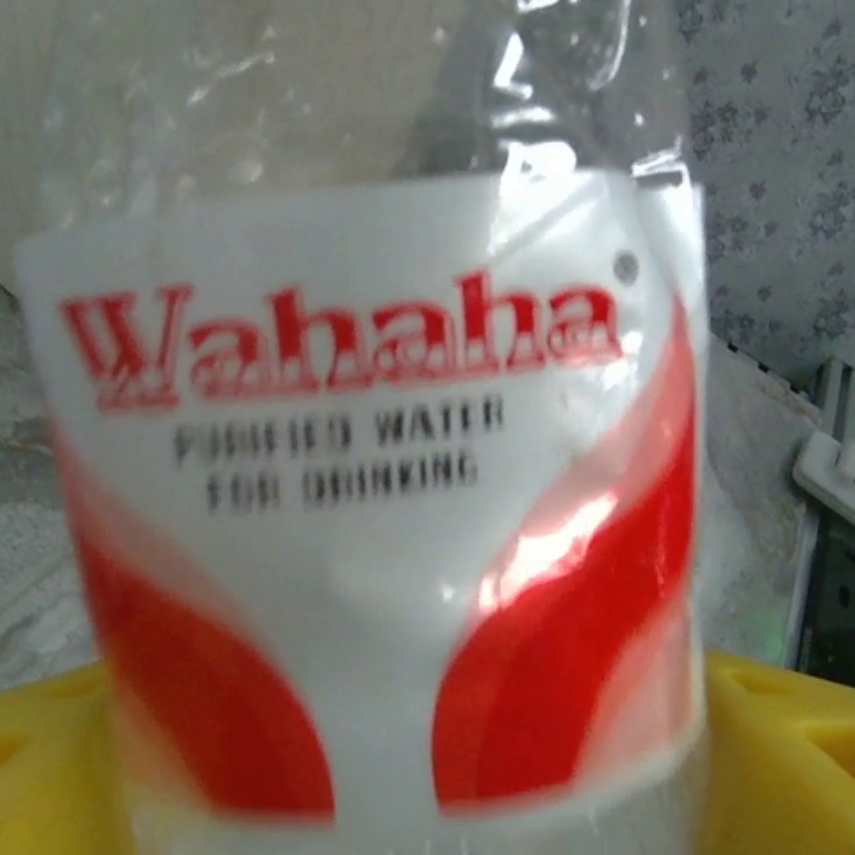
Wahaha bottle pixel	(x=376, y=535)
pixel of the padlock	not visible
